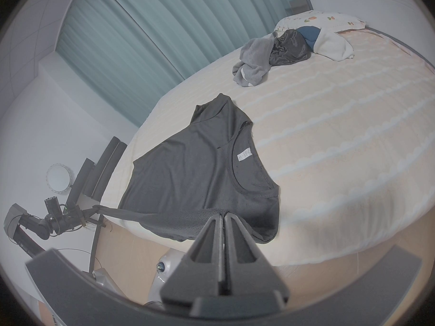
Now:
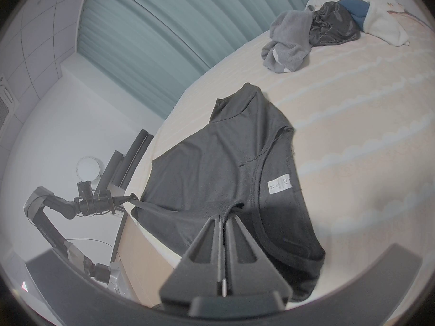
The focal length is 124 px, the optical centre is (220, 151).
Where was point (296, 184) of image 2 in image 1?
[254, 153]
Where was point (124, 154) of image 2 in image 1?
[95, 163]
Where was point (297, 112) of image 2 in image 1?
[255, 113]
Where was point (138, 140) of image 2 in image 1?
[110, 148]
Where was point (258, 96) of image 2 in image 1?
[229, 103]
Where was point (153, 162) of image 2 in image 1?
[134, 162]
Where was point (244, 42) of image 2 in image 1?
[218, 56]
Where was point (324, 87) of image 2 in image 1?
[274, 96]
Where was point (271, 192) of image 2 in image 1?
[239, 159]
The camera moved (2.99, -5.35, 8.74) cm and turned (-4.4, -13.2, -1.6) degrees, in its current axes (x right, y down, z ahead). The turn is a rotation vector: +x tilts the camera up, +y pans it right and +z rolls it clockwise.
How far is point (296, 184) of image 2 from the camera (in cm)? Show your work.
In image 1: (254, 153)
Lens distortion: too large to triangulate
Estimated depth ≈ 13.7 cm
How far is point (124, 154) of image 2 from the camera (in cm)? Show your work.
In image 1: (95, 163)
Lens distortion: too large to triangulate
Estimated depth ≈ 198.7 cm
